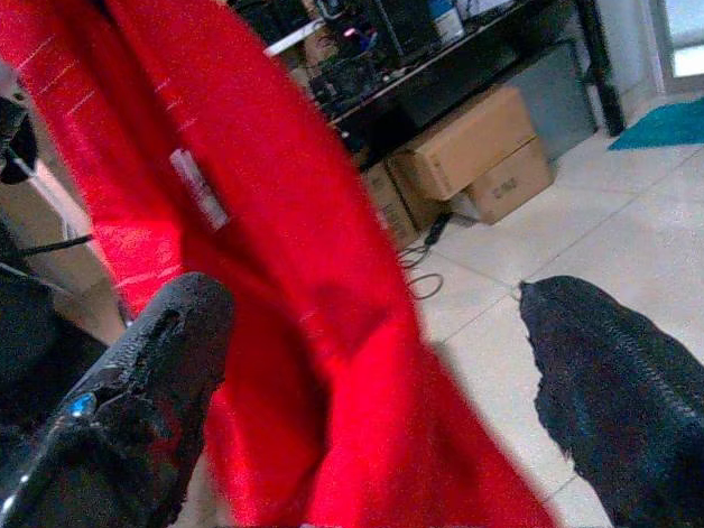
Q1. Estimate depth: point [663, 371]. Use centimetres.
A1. 6.6 cm.

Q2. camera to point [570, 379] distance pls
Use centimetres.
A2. Maybe 8.1 cm.

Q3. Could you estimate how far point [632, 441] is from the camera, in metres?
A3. 0.066 m from the camera.

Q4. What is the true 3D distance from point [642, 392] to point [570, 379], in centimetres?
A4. Looks like 1.5 cm.

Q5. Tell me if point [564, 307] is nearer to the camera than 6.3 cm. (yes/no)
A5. no

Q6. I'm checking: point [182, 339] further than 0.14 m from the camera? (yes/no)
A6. no

